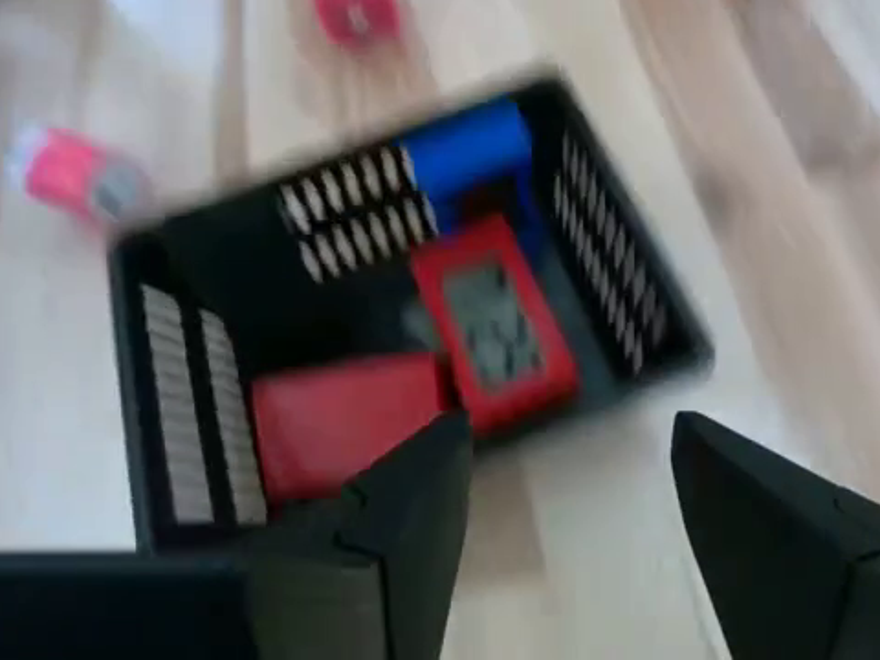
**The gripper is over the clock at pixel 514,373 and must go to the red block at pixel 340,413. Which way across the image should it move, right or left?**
left

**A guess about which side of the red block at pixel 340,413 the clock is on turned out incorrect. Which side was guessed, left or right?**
left

